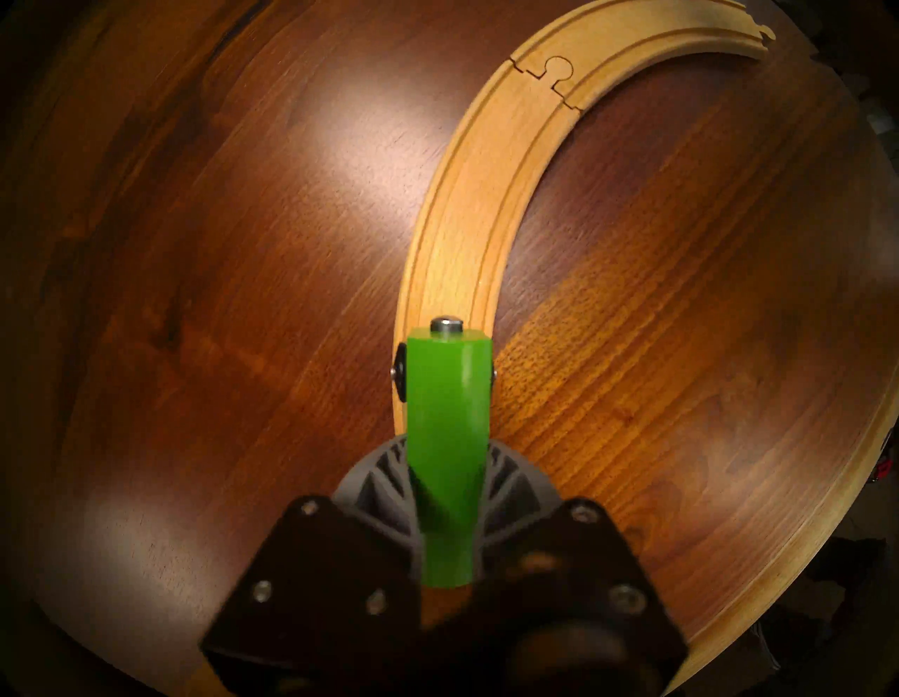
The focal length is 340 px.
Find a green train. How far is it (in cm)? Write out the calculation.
Pixel: (448, 414)
Edge pixels: (405, 453), (486, 453)
Apparent size = 486 - 405 = 81 px
Actual size ≈ 2.5 cm
Distance from the camera = focal length * actual size / apparent size = 340 * 2.5 / 81 = 10.5 cm
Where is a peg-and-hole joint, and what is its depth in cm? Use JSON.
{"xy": [549, 78], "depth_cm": 12.9}
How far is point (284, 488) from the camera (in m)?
0.160
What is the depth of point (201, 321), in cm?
15.4
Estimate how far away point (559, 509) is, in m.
0.077
